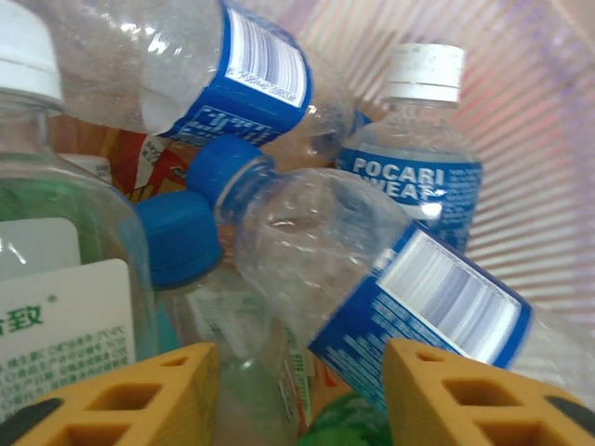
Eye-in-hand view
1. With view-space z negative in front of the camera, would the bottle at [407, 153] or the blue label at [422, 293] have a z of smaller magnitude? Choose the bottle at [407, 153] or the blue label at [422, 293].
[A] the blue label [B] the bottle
[A]
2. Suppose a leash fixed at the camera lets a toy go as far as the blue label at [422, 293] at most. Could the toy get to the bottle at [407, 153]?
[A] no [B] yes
[A]
